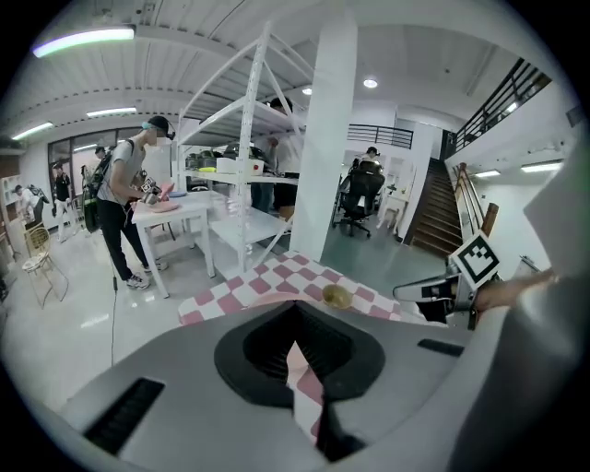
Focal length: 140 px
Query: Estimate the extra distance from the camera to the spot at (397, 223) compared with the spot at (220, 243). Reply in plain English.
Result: In this image, the spot at (397, 223) is behind the spot at (220, 243) by roughly 2.7 ft.
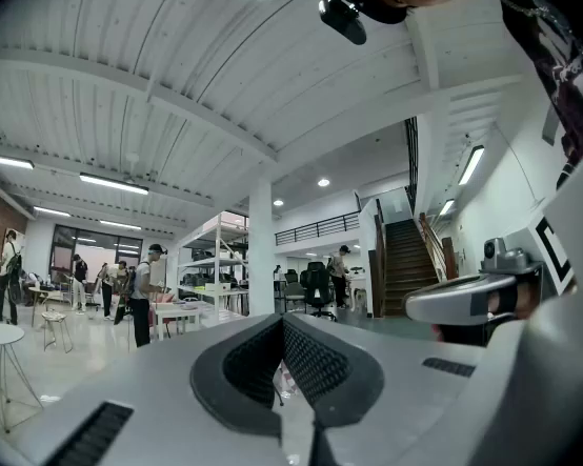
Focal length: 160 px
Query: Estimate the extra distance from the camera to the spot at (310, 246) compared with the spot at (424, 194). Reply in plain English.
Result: In this image, the spot at (310, 246) is behind the spot at (424, 194) by roughly 14.8 ft.
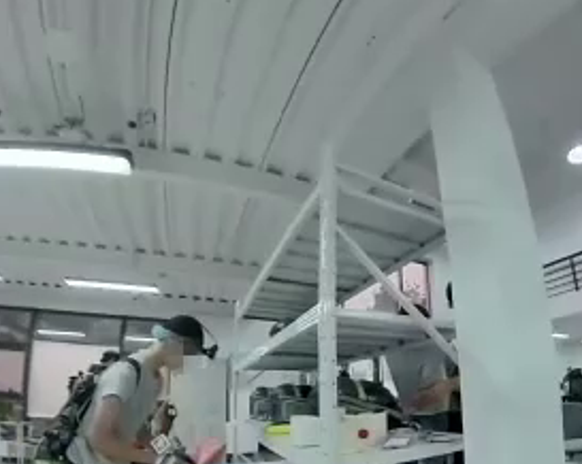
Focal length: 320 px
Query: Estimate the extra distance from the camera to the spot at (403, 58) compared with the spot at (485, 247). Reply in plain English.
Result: In this image, the spot at (403, 58) is behind the spot at (485, 247) by roughly 2.7 ft.
